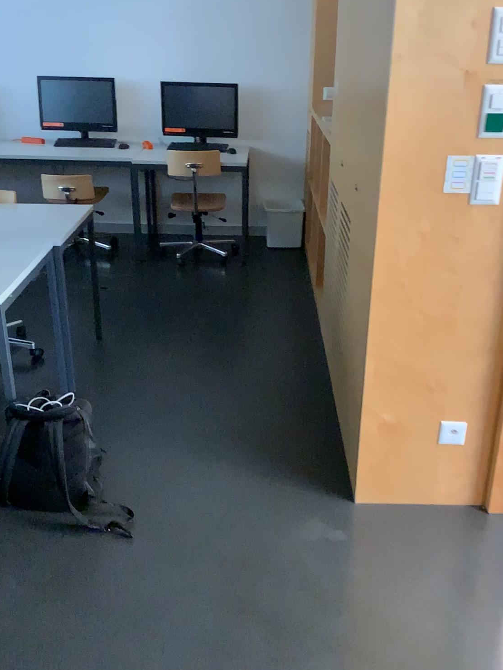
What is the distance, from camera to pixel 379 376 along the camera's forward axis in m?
2.40

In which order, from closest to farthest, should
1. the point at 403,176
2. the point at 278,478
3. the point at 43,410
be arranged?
the point at 403,176
the point at 43,410
the point at 278,478

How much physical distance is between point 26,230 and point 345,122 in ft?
4.85

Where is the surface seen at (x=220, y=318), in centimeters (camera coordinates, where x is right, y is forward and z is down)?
(-18, 427, -9)

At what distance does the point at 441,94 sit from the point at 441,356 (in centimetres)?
83

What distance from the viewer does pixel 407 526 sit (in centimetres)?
248

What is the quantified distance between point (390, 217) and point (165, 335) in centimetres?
205

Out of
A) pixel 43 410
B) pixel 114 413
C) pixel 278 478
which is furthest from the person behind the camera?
pixel 114 413

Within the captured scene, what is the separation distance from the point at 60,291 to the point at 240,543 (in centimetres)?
200

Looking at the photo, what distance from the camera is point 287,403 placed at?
130 inches

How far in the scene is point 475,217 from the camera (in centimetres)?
219

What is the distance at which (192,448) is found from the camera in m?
2.95

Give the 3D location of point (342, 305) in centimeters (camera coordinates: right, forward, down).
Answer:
(40, 313, -13)

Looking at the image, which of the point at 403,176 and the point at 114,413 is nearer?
the point at 403,176

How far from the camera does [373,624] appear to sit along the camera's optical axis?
206 cm

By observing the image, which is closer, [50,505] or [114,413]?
[50,505]

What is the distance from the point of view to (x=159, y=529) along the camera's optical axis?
8.08ft

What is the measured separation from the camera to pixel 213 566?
229 cm

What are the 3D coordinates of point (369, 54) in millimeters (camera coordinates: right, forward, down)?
(448, 2714, -1065)

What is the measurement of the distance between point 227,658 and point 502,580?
35.4 inches

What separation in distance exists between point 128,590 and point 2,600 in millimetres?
361

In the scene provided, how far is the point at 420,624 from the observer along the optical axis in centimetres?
206
